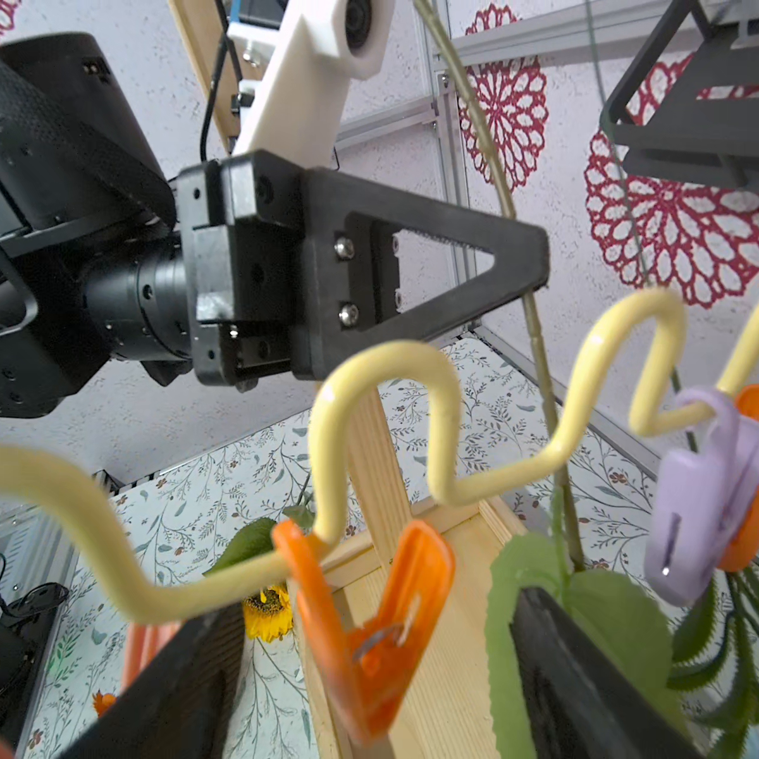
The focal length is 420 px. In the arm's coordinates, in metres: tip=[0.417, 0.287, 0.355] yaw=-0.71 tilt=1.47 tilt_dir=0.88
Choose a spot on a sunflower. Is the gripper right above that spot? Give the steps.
Sunflower: pixel (266, 610)
Spot straight below the gripper: (380, 613)
Error right in the image ~ -0.196 m
Error up in the image ~ 0.206 m
Image right, in the arm's axes = (cos(yaw), sin(yaw)) = (cos(-0.71), sin(-0.71)) = (0.758, -0.652)
Image up, in the arm's axes = (-sin(yaw), cos(yaw)) = (0.652, 0.758)
Move = error right * image right + error up * image up = -0.196 * (0.758, -0.652) + 0.206 * (0.652, 0.758) = (-0.014, 0.284) m
Goal = tip + move = (0.417, 0.287) + (-0.014, 0.284) = (0.403, 0.571) m
Length of the move = sqrt((-0.014)**2 + 0.284**2) = 0.284 m
Lined up (within 0.02 m)? 0.284 >= 0.02, so no
